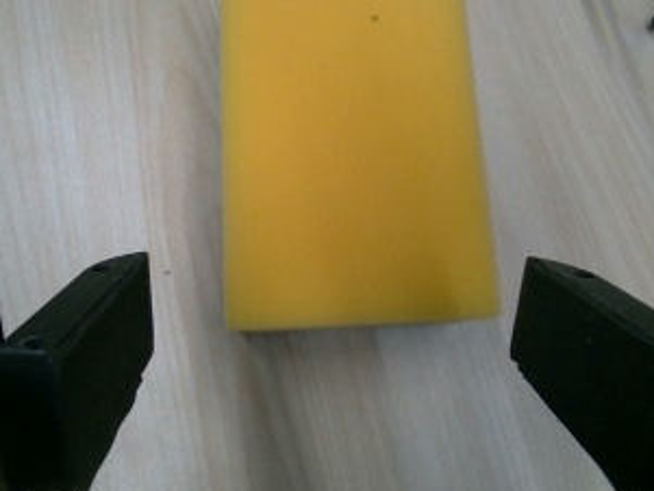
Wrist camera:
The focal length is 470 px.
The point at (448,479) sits 0.146 m from the camera.
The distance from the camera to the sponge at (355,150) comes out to 0.123 m.
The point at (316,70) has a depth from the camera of 0.126 m.
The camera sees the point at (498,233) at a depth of 0.161 m.
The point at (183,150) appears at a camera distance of 0.153 m.
